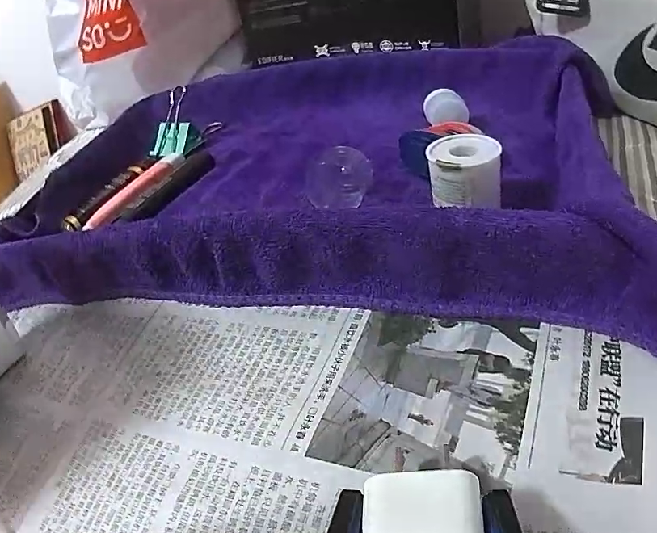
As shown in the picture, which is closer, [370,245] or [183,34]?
[370,245]

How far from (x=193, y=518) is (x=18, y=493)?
87 millimetres

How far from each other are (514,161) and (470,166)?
0.229ft

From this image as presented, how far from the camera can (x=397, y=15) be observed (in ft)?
1.30

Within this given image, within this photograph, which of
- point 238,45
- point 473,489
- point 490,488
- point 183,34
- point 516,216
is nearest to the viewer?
point 473,489

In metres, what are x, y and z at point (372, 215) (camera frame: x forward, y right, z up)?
(0.159, 0.014, 0.017)

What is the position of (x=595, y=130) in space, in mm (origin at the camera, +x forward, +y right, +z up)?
(187, 110, 64)

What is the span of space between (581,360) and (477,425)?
0.04m

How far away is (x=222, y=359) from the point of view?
0.18 m

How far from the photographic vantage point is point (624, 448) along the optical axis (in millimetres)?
112

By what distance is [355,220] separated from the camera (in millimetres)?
161

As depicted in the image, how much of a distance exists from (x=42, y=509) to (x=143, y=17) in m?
0.41

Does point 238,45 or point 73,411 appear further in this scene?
point 238,45

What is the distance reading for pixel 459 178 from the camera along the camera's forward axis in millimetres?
183

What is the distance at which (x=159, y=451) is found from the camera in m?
0.15

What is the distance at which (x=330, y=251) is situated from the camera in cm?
16.9

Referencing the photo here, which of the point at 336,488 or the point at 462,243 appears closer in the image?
the point at 336,488

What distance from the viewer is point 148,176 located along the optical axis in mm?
302

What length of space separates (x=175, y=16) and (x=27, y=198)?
0.713 feet

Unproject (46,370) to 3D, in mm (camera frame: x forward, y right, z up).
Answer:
(207, -136, -40)

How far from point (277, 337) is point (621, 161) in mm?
201

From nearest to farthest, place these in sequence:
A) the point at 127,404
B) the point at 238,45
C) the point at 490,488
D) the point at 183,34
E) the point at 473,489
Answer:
the point at 473,489
the point at 490,488
the point at 127,404
the point at 183,34
the point at 238,45

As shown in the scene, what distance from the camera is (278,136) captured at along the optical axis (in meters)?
0.32
